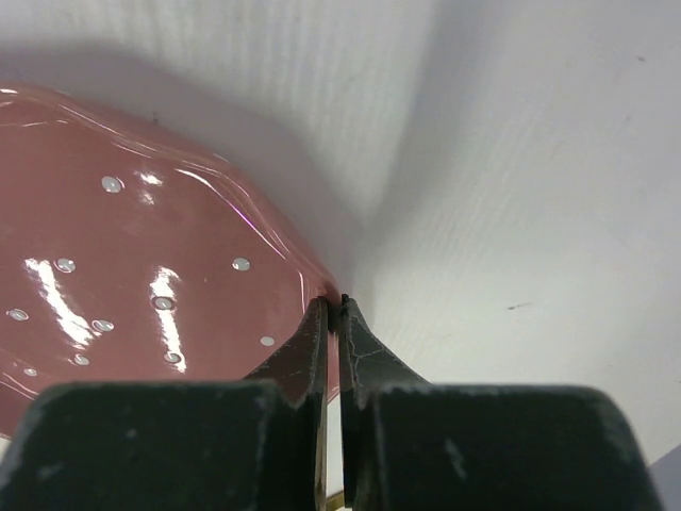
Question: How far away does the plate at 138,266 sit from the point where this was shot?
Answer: 149 mm

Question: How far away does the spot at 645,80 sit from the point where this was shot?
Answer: 116 mm

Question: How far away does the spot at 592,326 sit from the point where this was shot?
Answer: 180 mm

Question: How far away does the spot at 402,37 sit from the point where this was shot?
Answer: 109 mm

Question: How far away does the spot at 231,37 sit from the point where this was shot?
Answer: 110 mm

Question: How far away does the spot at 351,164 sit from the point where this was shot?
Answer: 132 mm

